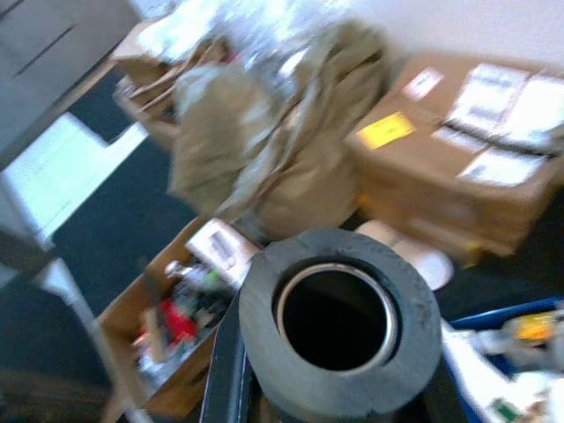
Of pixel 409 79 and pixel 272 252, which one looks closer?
pixel 272 252

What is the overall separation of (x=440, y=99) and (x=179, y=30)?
2.563 feet

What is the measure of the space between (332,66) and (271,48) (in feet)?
0.68

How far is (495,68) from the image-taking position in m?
0.74

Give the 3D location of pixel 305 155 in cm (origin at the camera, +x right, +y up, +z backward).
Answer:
(5.1, 11.5, -81.0)

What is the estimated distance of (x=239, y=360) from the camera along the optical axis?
66mm

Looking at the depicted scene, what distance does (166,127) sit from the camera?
117.8 cm

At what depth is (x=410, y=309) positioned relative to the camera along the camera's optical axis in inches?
2.41

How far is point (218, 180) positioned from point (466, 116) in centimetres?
57.8

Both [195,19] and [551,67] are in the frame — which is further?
[195,19]

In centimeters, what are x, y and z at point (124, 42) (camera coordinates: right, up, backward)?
(-52.0, 53.6, -115.4)

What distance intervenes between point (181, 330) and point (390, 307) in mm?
990

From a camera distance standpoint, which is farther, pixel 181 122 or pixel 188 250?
pixel 188 250

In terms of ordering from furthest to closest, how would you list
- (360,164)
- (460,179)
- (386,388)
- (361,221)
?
(361,221), (360,164), (460,179), (386,388)

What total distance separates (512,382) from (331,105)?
2.165 ft

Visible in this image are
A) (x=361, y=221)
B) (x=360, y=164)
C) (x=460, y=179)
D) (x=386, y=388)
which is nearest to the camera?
(x=386, y=388)

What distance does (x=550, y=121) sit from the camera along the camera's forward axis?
2.225 ft

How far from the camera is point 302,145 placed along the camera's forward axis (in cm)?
78.6

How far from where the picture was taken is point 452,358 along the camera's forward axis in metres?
0.70

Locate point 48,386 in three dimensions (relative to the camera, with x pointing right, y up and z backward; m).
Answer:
(-0.588, -0.453, -0.878)

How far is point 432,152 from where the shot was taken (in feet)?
2.38

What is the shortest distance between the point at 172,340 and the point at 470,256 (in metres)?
0.79

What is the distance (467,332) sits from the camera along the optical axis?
76.7 cm
